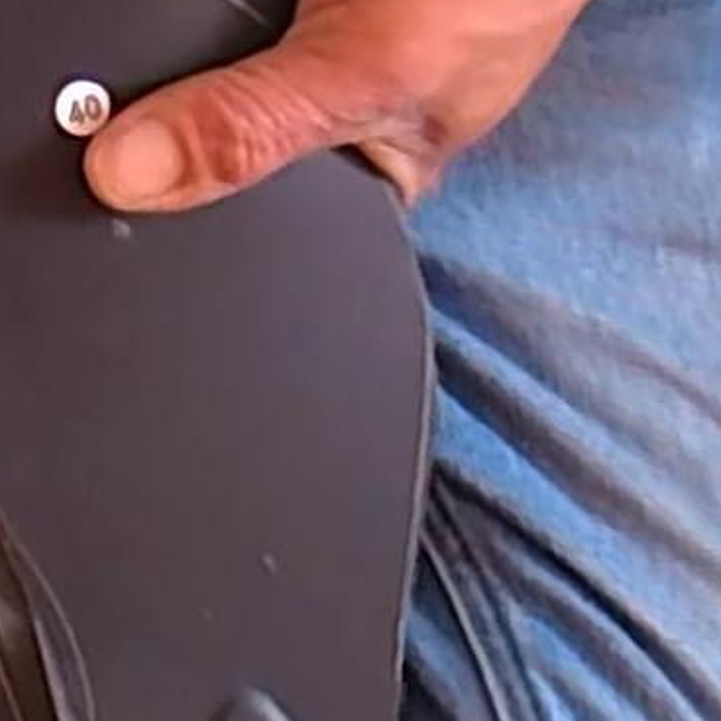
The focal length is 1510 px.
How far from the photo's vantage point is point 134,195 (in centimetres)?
28.4

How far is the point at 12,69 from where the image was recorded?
10.95 inches

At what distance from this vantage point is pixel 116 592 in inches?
12.48

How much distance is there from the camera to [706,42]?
1.340 ft

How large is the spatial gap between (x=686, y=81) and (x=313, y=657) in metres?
0.18

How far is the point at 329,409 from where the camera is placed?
31.8 centimetres

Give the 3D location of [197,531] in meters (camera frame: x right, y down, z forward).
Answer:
(-0.035, 0.036, 0.318)

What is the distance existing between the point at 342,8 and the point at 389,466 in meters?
0.10

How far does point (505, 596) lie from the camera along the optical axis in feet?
1.14

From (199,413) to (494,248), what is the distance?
0.322 ft

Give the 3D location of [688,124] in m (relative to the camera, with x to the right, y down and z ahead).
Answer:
(0.081, -0.058, 0.394)

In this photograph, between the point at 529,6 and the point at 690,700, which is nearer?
the point at 529,6

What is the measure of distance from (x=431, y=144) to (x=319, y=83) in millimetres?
35

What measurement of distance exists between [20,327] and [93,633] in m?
0.07

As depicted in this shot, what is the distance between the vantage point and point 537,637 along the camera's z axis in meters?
0.34

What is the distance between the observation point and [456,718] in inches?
13.35

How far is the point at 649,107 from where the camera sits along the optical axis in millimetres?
394

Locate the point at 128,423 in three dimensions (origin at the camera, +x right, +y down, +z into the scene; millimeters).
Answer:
(-48, 13, 312)
